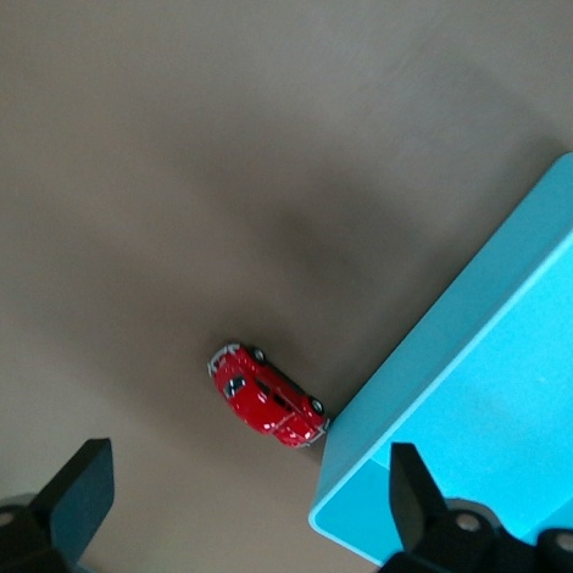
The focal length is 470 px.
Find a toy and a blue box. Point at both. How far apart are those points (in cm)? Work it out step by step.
Toy: pixel (263, 396), depth ~ 38.1 cm
Blue box: pixel (529, 389), depth ~ 39.1 cm
Offset across the image ~ 22.1 cm
Depth offset = 39.1 - 38.1 = 1.0 cm
Total distance = sqrt(offset across the image**2 + depth offset**2) = sqrt(22.1**2 + 1.0**2) = 22.1 cm
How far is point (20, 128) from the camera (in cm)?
36.0
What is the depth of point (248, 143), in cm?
34.6
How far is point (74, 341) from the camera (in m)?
0.422
